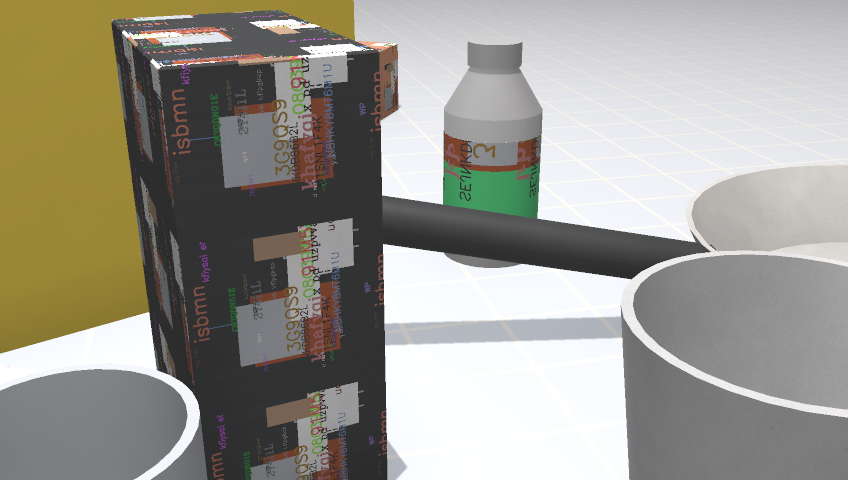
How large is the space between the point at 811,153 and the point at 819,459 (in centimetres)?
59.7

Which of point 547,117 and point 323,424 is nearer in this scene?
point 323,424

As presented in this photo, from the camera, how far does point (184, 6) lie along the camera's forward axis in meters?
0.414

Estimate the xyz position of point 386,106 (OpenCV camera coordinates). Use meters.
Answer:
(-0.035, -0.126, 0.826)

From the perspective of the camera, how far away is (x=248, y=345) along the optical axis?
27.3 cm

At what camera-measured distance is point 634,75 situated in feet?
3.328

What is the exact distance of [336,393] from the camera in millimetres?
294

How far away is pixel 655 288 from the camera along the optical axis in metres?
0.241

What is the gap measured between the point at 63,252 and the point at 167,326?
0.131 metres

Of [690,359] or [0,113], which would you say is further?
[0,113]

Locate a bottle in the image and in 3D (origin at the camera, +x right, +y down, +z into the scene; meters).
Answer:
(492, 137), at (0.037, -0.055, 0.473)

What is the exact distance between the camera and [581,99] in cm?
90.0

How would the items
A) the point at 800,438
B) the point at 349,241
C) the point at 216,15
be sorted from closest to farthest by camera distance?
the point at 800,438
the point at 349,241
the point at 216,15

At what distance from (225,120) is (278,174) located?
23 millimetres

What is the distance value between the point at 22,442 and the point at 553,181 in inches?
18.51

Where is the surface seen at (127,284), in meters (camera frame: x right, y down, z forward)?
(-0.148, 0.022, 0.438)

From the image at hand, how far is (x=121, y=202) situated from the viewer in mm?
423

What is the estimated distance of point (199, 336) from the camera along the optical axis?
0.870 feet
